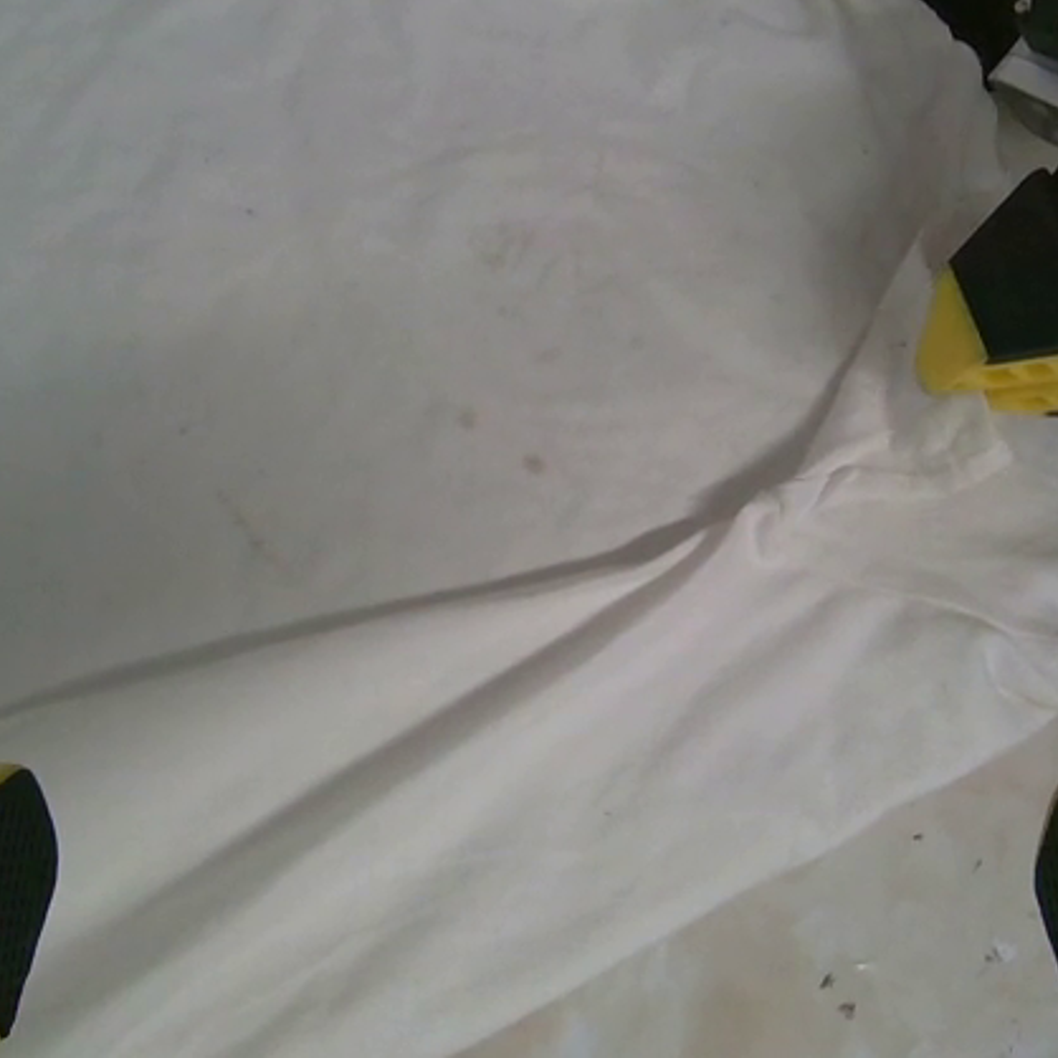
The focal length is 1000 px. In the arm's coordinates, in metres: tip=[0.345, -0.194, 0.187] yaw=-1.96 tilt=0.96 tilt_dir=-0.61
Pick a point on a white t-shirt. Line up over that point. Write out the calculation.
White t-shirt: pixel (504, 350)
Where the gripper would land: (329, 906)
Error right in the image ≈ 0.038 m
Error up in the image ≈ 0.163 m
Image right, in the arm's axes = (cos(yaw), sin(yaw)) = (cos(-1.96), sin(-1.96)) = (-0.379, -0.925)
Image up, in the arm's axes = (-sin(yaw), cos(yaw)) = (0.925, -0.379)
Move = error right * image right + error up * image up = 0.038 * (-0.379, -0.925) + 0.163 * (0.925, -0.379) = (0.136, -0.097) m
Target = tip + move = (0.345, -0.194) + (0.136, -0.097) = (0.481, -0.291) m
Distance to move = sqrt(0.136^2 + (-0.097)^2) = 0.167 m
Lined up before moving (within 0.02 m)? 0.167 >= 0.02, so no
